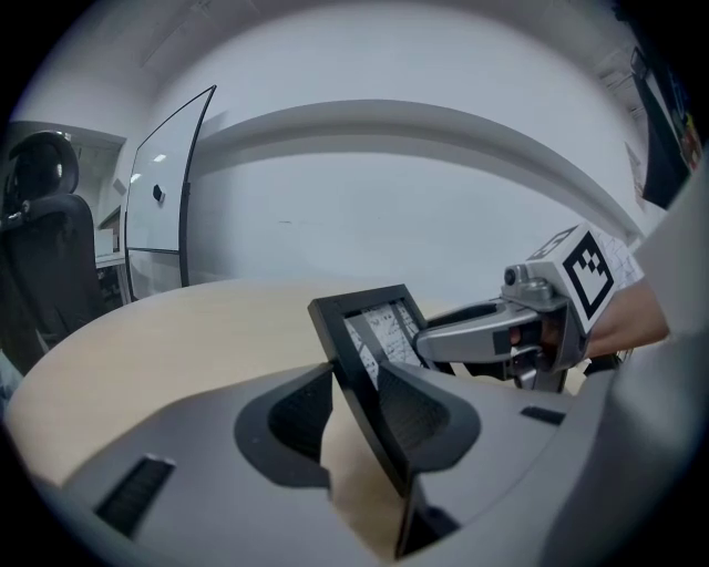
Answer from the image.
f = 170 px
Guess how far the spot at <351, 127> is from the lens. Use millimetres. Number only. 604
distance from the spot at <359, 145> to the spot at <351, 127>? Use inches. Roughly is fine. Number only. 4
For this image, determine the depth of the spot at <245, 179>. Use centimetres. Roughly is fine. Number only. 74
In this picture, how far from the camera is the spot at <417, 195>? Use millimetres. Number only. 633
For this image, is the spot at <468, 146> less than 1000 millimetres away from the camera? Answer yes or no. Yes
